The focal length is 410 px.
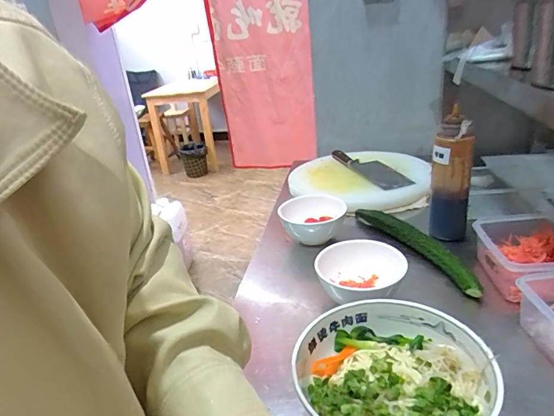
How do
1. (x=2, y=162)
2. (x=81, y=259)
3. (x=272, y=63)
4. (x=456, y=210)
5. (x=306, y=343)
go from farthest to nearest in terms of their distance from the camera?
(x=272, y=63), (x=456, y=210), (x=306, y=343), (x=81, y=259), (x=2, y=162)

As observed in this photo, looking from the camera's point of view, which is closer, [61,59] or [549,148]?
[61,59]

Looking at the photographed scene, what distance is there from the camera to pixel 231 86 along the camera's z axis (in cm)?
149.3

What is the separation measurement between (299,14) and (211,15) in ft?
1.010

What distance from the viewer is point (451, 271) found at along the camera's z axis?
66.4 cm

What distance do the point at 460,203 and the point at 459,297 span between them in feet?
0.627

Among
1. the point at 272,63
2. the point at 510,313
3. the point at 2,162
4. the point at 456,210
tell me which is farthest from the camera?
the point at 272,63

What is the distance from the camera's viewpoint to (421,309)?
0.487 meters

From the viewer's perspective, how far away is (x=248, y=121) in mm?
1519

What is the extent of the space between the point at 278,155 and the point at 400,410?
116.2 cm

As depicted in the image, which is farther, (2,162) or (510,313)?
(510,313)

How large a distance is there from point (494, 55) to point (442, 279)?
0.497 m

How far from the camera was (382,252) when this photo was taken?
0.653 meters

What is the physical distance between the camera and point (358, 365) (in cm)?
45.0

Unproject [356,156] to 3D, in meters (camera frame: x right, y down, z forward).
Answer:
(0.239, -0.154, 1.224)

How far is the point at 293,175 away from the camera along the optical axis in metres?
1.133

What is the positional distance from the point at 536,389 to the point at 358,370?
22.6cm

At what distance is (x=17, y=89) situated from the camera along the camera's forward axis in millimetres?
181

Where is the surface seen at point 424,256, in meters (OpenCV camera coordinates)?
(0.266, 0.088, 0.729)

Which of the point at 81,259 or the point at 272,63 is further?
the point at 272,63

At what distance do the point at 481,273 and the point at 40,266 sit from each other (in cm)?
68.4

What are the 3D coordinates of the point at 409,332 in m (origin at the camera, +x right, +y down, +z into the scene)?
(0.161, 0.152, 0.495)

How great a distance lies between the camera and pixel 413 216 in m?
0.939
